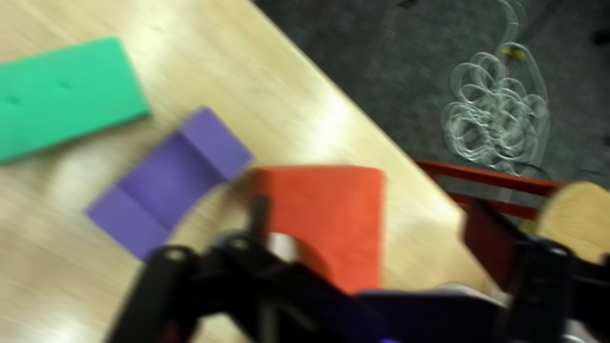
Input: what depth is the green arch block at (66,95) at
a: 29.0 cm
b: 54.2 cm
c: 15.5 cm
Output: c
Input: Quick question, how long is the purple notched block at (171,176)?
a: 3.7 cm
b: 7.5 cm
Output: b
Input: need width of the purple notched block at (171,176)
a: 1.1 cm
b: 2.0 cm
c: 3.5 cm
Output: c
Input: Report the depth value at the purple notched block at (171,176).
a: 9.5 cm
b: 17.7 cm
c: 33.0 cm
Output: b
